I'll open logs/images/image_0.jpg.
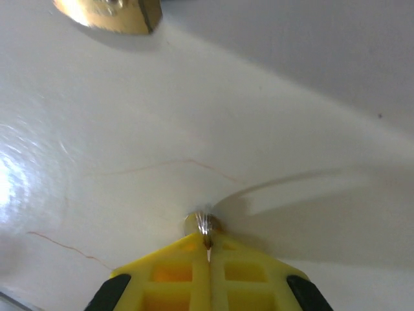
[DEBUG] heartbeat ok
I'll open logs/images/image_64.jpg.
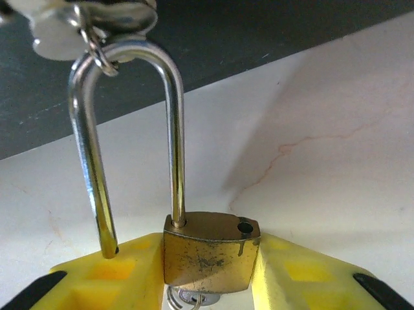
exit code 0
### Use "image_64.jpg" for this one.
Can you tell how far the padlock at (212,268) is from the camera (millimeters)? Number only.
79

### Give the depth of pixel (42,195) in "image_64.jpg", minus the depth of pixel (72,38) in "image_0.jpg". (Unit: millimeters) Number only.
38

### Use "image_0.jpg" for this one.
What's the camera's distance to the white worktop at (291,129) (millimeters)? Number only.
72

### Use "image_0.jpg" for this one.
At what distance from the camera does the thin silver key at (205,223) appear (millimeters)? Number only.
92

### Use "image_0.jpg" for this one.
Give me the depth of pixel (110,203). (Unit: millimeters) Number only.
104

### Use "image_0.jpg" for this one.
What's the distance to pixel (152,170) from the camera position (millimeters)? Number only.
91

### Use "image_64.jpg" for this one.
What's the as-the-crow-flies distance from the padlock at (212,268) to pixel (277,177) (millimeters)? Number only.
38

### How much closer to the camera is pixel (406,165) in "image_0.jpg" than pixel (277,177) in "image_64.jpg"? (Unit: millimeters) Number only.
24

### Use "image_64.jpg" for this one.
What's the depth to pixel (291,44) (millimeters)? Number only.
83

